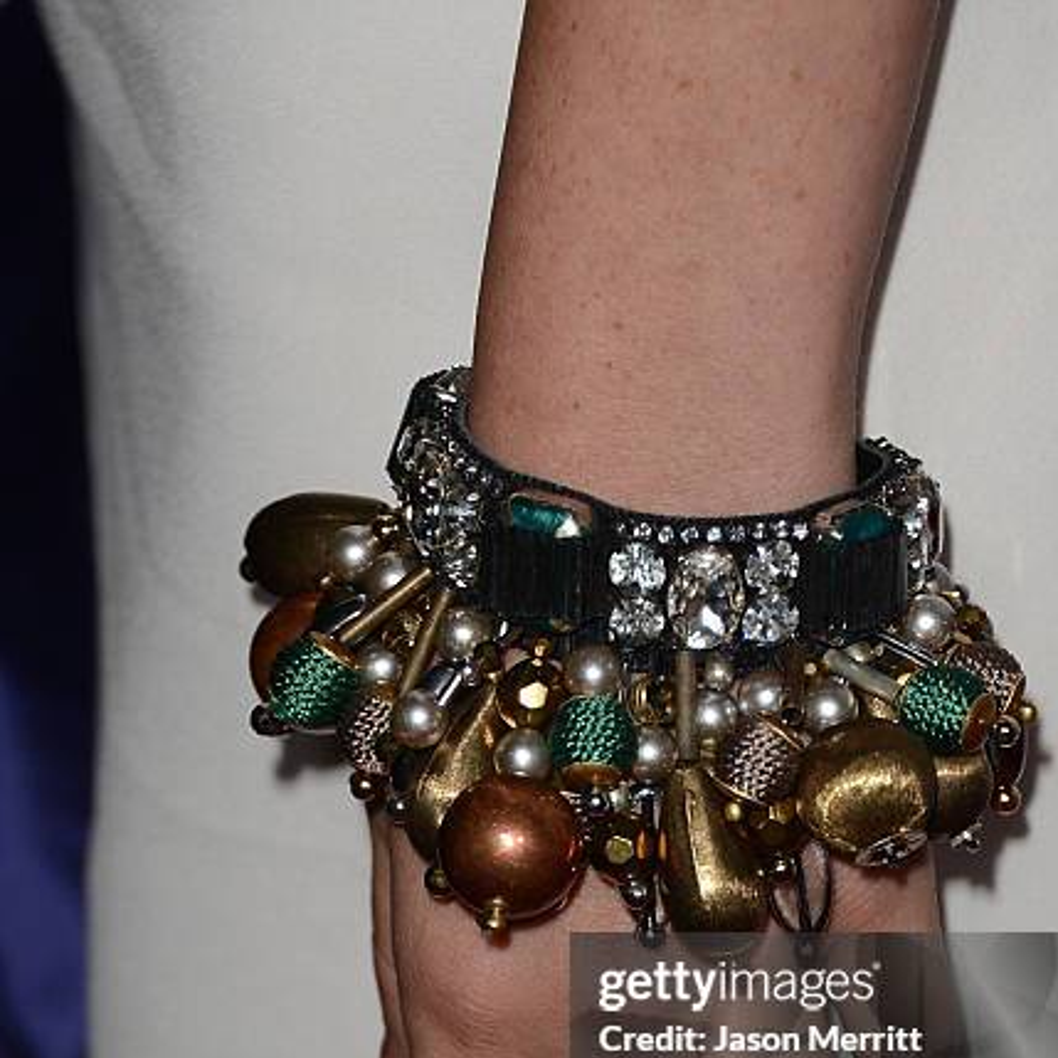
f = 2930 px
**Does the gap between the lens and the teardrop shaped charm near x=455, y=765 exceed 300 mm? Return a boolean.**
True

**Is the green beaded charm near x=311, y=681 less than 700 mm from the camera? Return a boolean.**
True

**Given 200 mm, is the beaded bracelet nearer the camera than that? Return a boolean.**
False

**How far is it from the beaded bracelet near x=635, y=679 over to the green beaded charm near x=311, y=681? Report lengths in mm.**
About 47 mm.

